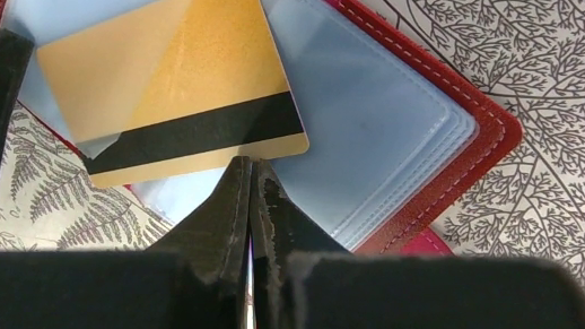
will need to grip the tan-gold credit card at column 167, row 81, how wide is it
1: 2.0 cm 2: 5.4 cm 3: 3.3 cm 4: 8.7 cm
=> 2: 5.4 cm
Find the distance between the tan-gold credit card at column 167, row 81 and the camera.
1: 8.2 cm 2: 49.2 cm 3: 14.9 cm 4: 27.1 cm
=> 3: 14.9 cm
